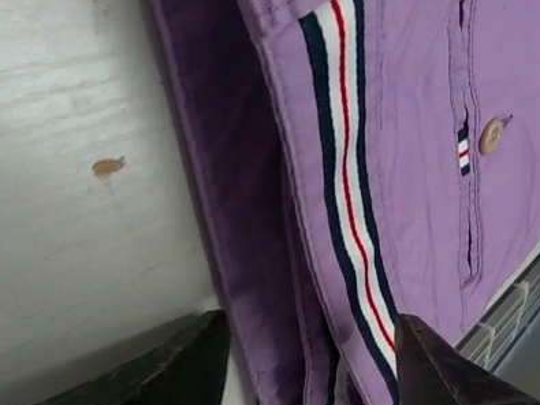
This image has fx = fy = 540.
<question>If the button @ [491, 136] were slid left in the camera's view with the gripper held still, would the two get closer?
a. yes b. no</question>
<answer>a. yes</answer>
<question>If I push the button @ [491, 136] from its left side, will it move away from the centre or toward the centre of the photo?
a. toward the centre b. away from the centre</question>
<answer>b. away from the centre</answer>
